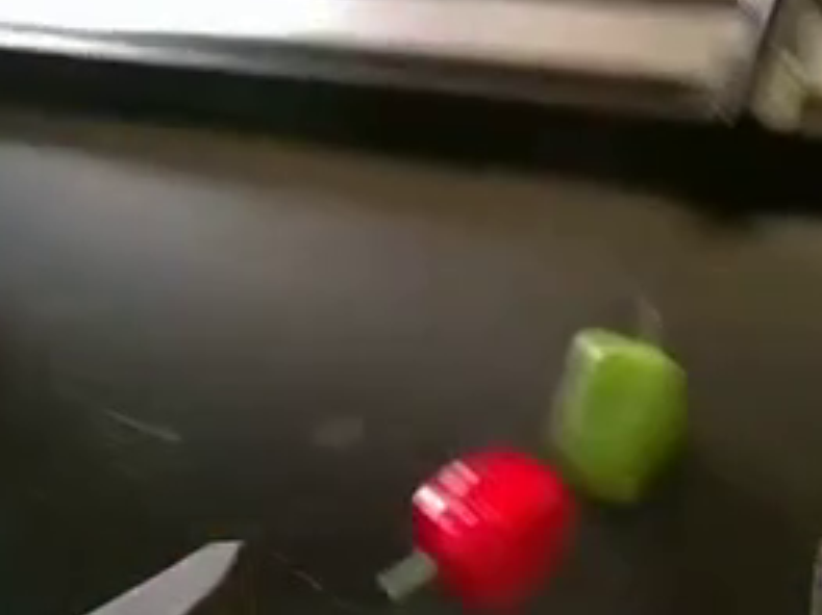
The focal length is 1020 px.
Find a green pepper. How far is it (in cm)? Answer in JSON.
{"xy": [623, 410], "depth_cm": 23.3}
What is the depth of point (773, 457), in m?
0.24
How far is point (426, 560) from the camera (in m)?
0.24
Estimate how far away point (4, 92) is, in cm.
38.8
